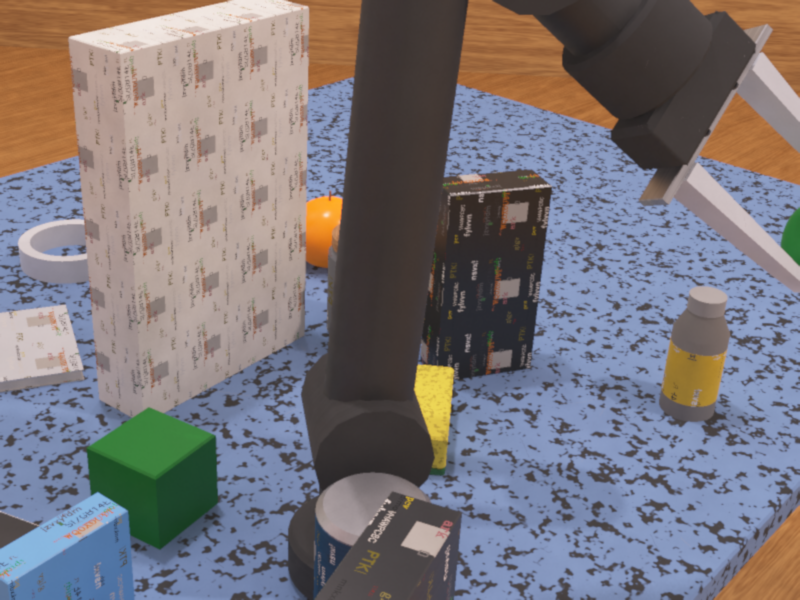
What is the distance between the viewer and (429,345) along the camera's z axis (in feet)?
3.238

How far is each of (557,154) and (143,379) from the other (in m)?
0.770

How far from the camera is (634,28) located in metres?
0.604

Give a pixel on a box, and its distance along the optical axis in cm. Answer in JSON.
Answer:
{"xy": [486, 273], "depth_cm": 94.9}

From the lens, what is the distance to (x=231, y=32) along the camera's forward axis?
845mm

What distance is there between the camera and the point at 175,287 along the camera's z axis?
0.885m

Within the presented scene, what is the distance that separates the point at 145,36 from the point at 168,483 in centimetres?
31.1

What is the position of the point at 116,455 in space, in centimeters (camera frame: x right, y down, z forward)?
(-18.9, 10.4, 76.7)

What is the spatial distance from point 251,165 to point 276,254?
0.306 ft

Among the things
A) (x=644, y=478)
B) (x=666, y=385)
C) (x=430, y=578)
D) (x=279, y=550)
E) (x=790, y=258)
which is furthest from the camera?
(x=666, y=385)

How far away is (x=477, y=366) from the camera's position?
0.991 metres

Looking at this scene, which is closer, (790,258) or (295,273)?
(790,258)

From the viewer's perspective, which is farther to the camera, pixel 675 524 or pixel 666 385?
pixel 666 385

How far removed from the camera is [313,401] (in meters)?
0.708

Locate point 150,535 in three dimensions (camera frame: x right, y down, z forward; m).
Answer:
(-0.168, 0.159, 0.775)

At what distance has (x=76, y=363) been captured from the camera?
96.3 centimetres

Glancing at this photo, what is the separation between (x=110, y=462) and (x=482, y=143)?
86.8 centimetres

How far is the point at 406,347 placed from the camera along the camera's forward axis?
66.8cm
